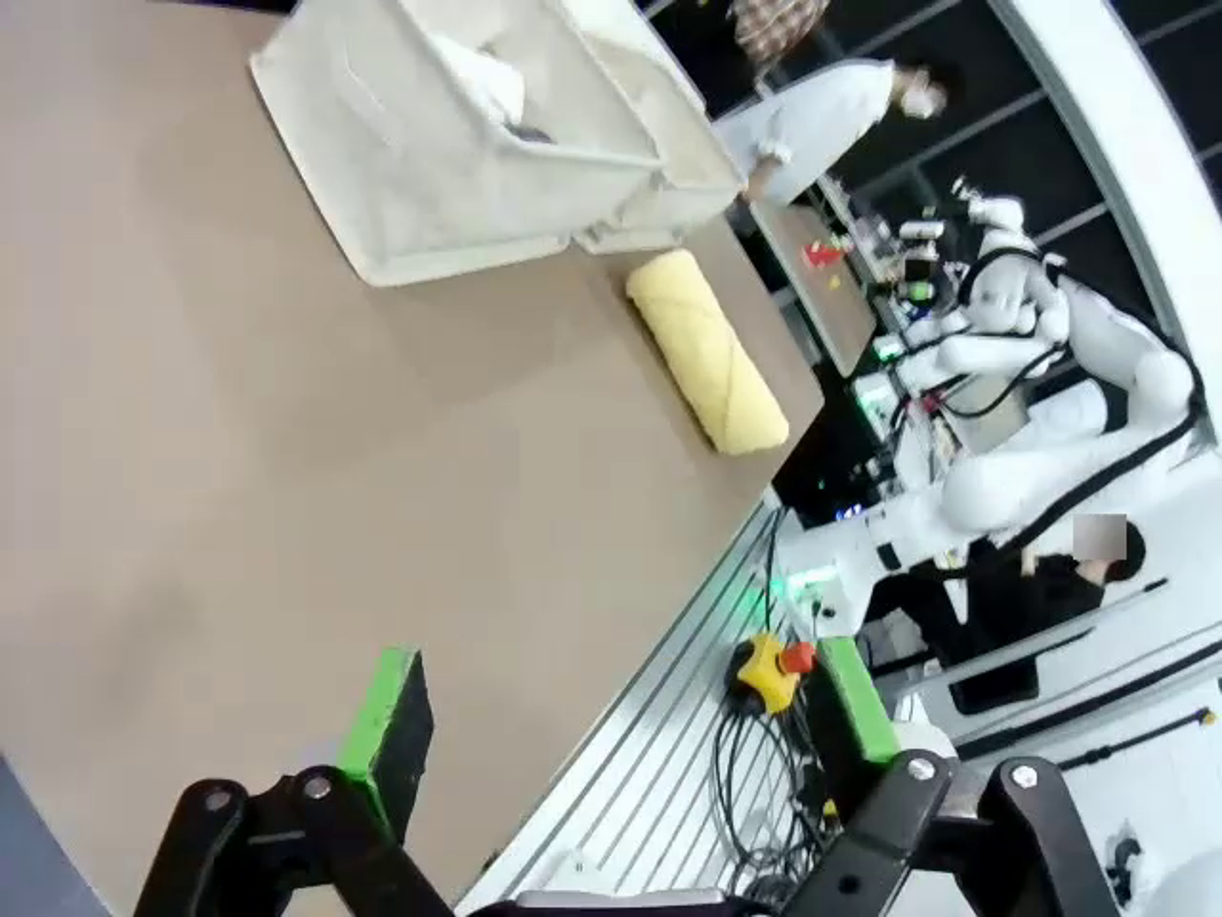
Prompt: Tell me how wide the yellow towel at pixel (707, 354) is. [centimetres] No need to be exact. Tell me briefly.
Response: Just about 8 centimeters.

Prompt: Length of the yellow towel at pixel (707, 354) (longest side), in centimetres? No need to be exact. Answer in a sentence.
Response: It comes to about 22 centimeters.

Prompt: Figure out whether the baskets at pixel (430, 172) or the yellow towel at pixel (707, 354) is nearer the camera. Answer in a sentence.
Response: I'd say the baskets.

